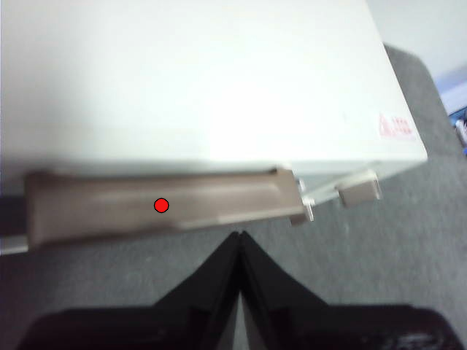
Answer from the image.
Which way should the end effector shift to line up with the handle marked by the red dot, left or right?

Pretty sure it's left.

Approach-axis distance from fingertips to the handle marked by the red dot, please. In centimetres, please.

About 2.3 cm, forward only.

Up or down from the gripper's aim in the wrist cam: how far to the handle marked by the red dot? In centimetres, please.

Around 1.0 cm up, I think.

